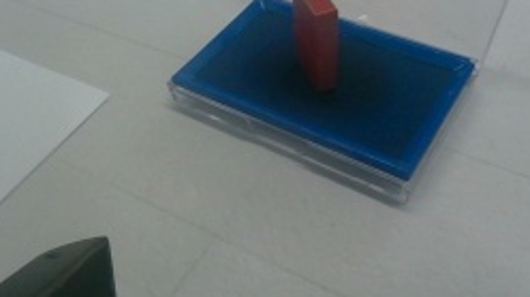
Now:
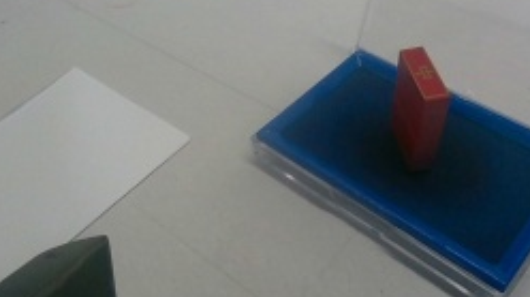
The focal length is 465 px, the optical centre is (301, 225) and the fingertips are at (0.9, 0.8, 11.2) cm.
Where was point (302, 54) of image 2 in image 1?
[208, 6]
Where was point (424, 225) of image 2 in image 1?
[336, 136]
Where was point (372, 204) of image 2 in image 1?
[289, 124]
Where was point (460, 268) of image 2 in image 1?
[372, 168]
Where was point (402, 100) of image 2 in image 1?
[299, 25]
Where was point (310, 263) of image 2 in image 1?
[237, 187]
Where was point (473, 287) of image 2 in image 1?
[385, 184]
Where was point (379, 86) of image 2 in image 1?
[281, 23]
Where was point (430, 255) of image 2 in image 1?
[345, 162]
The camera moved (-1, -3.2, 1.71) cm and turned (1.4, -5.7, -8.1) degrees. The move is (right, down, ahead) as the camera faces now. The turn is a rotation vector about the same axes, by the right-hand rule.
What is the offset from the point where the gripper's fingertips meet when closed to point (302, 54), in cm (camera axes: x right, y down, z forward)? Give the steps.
Same point in image 1: (208, 6)
Lens distortion: small
With the camera's turn undone = (208, 6) rotated by (-1.4, 5.7, 8.1) degrees = (286, 15)
Disparity in y = 15 - 54 = -39 px
Pixels from centre = 15 - 225 = -210 px
Depth = (focal length · move down - pixels from centre · move ahead) / disparity = (465 · (-3.2) - (-210) · 1.71) / (-39) = (-1488 - (-359.1)) / (-39) = -1128.9 / (-39) = 28.9 cm
Right of the camera = (x - centre x) · depth / focal length = (302 - 301) · 28.9 / 465 = 0.1 cm
Down from the camera = (y - centre y) · depth / focal length = (54 - 225) · 28.9 / 465 = -10.6 cm
Offset = (right, down, depth) - fingertips = (0.1, -10.6, 28.9) - (0.9, 0.8, 11.2) = (-0.8, -11.4, 17.7) cm
Between the fingers? no
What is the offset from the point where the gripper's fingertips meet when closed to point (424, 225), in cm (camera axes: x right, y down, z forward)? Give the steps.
Same point in image 1: (336, 136)
Lens distortion: small
With the camera's turn undone = (336, 136) rotated by (-1.4, 5.7, 8.1) degrees = (394, 156)
Disparity in y = 156 - 225 = -69 px
Pixels from centre = 156 - 225 = -69 px
Depth = (focal length · move down - pixels from centre · move ahead) / disparity = (465 · (-3.2) - (-69) · 1.71) / (-69) = (-1488 - (-117.99)) / (-69) = -1370.01 / (-69) = 19.9 cm
Right of the camera = (x - centre x) · depth / focal length = (424 - 301) · 19.9 / 465 = 5.3 cm
Down from the camera = (y - centre y) · depth / focal length = (225 - 225) · 19.9 / 465 = 0.0 cm
Offset = (right, down, depth) - fingertips = (5.3, 0.0, 19.9) - (0.9, 0.8, 11.2) = (4.4, -0.8, 8.7) cm
Between the fingers? no
